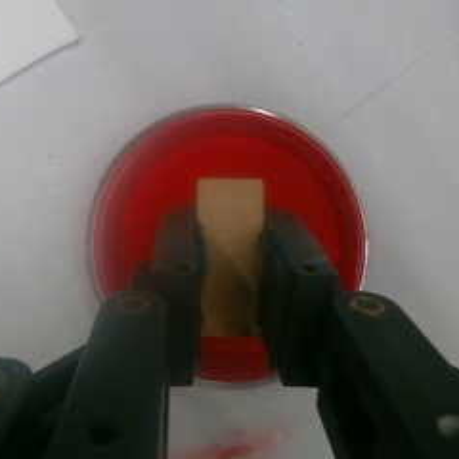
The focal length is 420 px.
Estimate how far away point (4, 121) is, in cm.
12.7
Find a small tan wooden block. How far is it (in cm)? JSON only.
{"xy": [228, 196], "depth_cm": 9.3}
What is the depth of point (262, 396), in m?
0.125
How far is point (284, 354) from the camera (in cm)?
7.9
